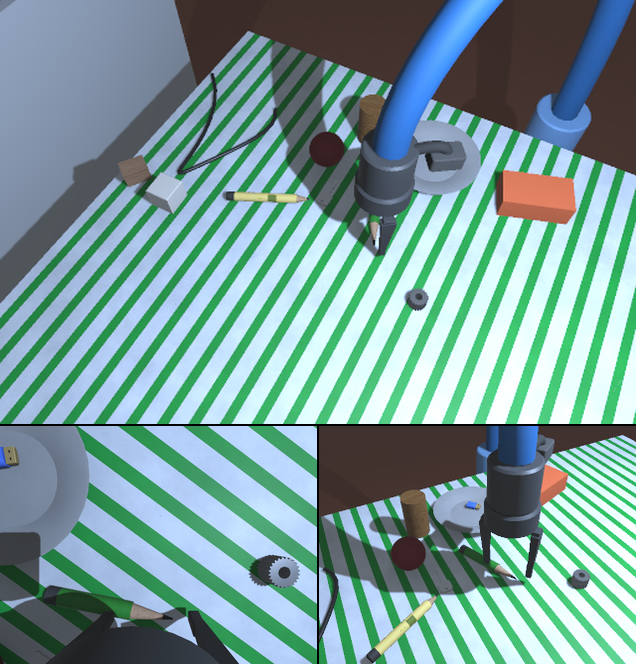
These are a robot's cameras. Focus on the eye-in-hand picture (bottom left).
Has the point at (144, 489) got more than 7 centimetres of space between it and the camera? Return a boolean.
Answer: True
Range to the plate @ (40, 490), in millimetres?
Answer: 173 millimetres
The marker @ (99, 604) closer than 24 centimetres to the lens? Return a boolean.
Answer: True
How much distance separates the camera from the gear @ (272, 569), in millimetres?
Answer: 159 millimetres
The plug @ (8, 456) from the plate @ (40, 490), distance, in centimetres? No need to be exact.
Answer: 4 centimetres
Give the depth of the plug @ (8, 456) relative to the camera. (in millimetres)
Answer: 165 millimetres
